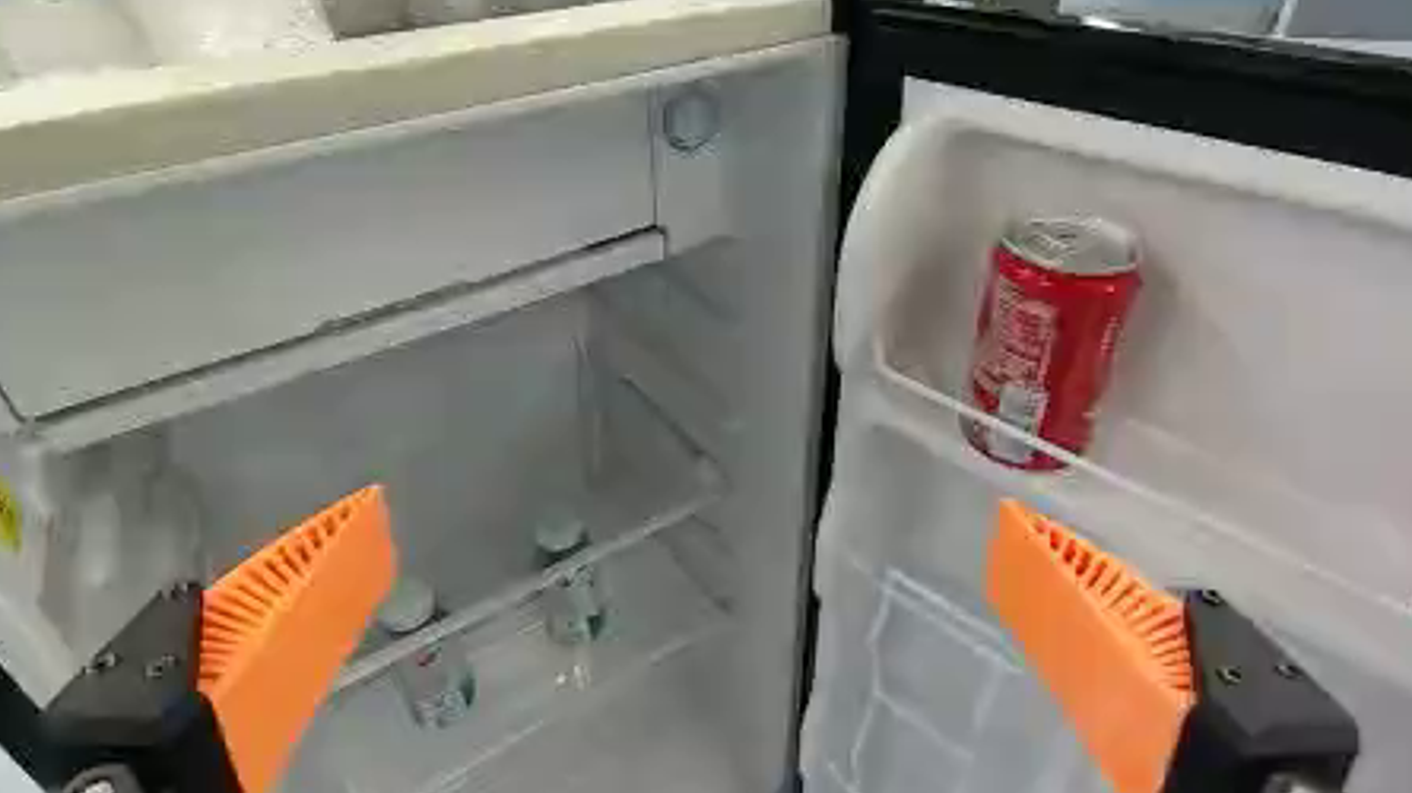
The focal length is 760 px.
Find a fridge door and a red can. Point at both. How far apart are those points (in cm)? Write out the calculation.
Fridge door: pixel (1273, 296), depth: about 28.6 cm
Red can: pixel (1055, 337), depth: about 29.8 cm
Difference in the image plane: about 8.0 cm
Depth difference = 29.8 - 28.6 = 1.2 cm
Straight-line distance = sqrt(difference in the image plane^2 + depth difference^2) = sqrt(8.0^2 + 1.2^2) = 8.1 cm
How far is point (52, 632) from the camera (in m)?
0.313
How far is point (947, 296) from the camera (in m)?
0.371
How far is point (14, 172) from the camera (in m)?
0.234
